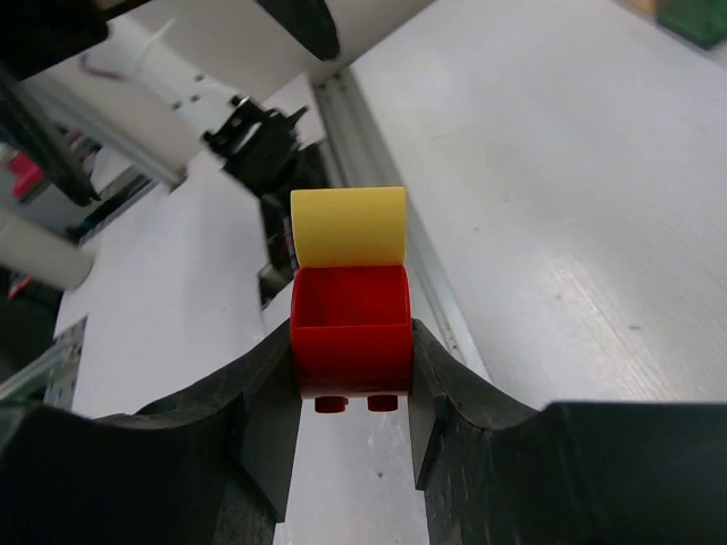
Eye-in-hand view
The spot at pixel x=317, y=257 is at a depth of 5.1 in.
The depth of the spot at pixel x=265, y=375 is 3.6 in.
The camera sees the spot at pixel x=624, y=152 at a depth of 15.0 in.
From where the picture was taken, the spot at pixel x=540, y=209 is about 15.7 in away.
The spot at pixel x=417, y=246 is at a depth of 17.9 in.
